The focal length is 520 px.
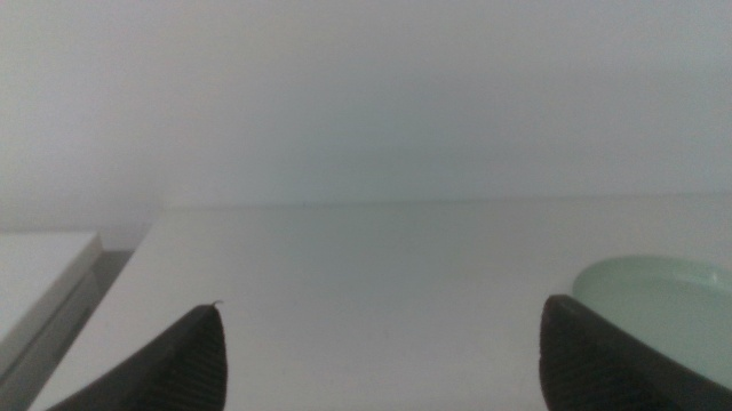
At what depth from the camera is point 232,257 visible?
553 millimetres

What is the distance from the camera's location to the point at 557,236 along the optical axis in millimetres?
590

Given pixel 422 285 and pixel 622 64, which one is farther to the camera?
pixel 622 64

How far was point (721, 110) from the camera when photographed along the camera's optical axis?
634mm

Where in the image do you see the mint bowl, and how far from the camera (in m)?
(665, 304), 0.465 m

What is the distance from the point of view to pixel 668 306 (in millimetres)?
462

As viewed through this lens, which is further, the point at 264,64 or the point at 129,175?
the point at 129,175

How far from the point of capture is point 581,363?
0.325 feet

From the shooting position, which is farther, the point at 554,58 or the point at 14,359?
the point at 554,58

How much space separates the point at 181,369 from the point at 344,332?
35.2cm

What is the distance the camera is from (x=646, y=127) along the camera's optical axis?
2.074ft

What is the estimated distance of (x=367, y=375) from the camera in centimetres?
39.3

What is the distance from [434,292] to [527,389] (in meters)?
0.13

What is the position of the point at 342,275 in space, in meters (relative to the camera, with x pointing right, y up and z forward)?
(-0.023, -0.070, 0.518)

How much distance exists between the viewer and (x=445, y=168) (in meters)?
0.64

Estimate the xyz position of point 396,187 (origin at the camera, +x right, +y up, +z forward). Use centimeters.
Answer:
(3.8, 2.3, 64.5)

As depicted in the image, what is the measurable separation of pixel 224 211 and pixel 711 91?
61.1 centimetres

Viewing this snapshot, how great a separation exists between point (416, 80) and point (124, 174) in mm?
364
